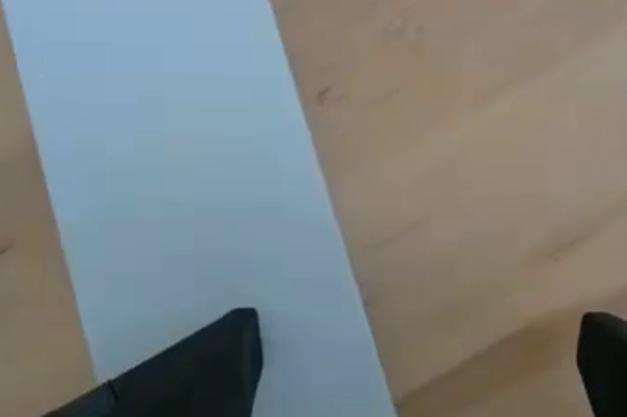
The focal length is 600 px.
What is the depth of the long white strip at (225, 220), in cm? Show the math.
Physical size ≈ 5.1 cm
Endpoints: (71, 267), (325, 190)
Size in the image = √((325 − 71)² + (267 − 190)²) = 265 px
Distance from the camera = focal length × physical size ÷ size in the image = 600 × 5.1 ÷ 265 = 11.5 cm
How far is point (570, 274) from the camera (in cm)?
12.1
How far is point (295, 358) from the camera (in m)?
0.12
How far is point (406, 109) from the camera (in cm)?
12.2
